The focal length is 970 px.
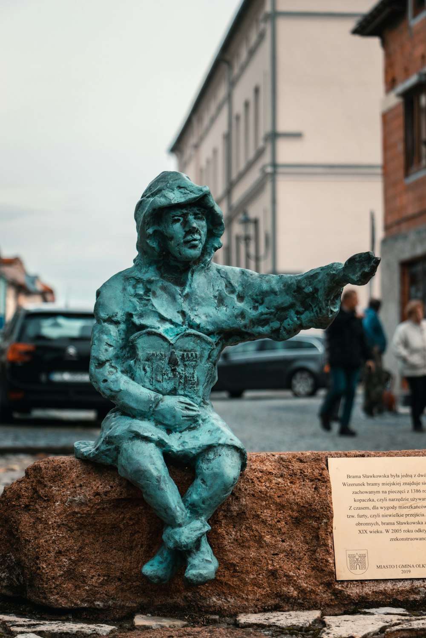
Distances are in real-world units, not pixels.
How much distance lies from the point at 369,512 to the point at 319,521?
22cm

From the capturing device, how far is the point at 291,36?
30.7 metres

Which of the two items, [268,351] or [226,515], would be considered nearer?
[226,515]

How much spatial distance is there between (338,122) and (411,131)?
13335mm

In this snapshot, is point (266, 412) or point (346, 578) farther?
point (266, 412)

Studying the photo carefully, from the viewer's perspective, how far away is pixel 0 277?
53656 mm

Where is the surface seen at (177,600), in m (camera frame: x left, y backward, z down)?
(0.14, -3.88, 1.13)

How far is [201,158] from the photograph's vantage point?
47125 mm

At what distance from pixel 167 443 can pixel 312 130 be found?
92.8 feet

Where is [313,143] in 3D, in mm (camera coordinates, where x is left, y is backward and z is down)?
(-3224, -31078, -5623)

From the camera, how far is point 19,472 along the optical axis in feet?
25.7

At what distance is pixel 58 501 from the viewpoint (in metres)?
3.86

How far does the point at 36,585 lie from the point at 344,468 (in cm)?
134

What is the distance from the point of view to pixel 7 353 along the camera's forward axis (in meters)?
11.8

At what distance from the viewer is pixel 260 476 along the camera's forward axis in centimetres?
395

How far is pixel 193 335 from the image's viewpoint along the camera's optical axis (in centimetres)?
396

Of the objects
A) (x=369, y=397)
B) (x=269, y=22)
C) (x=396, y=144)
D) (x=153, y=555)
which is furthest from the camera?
(x=269, y=22)

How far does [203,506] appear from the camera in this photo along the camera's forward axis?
3.70 meters

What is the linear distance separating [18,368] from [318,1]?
2268 cm

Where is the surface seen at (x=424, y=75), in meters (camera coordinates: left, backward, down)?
(-3.73, -17.11, -4.30)

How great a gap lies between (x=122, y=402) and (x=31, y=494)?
54 cm

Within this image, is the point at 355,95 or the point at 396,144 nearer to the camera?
the point at 396,144

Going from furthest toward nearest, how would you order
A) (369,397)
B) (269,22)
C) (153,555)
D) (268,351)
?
1. (269,22)
2. (268,351)
3. (369,397)
4. (153,555)
